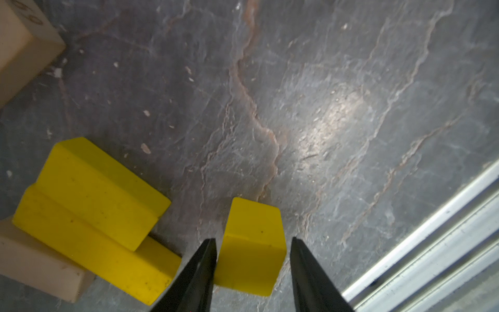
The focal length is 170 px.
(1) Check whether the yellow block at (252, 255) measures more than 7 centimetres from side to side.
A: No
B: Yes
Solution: A
